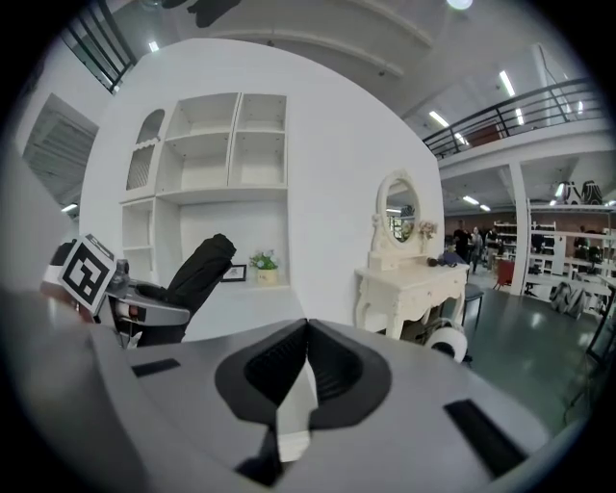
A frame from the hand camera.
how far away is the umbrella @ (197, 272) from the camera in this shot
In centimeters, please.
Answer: Around 18.8 cm.
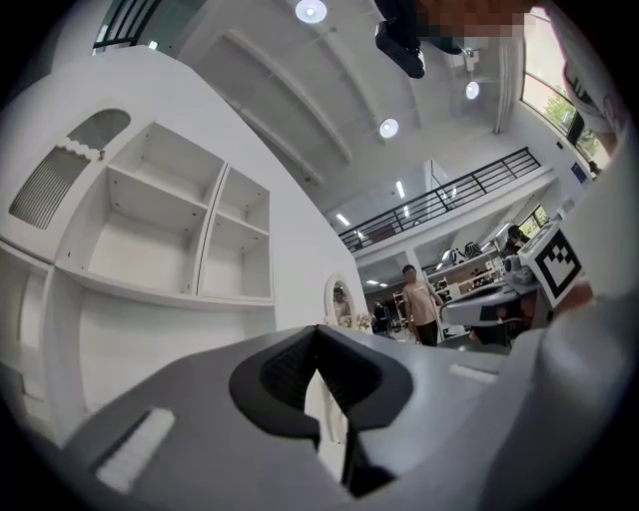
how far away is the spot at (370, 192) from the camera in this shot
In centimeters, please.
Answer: Around 537.7 cm.
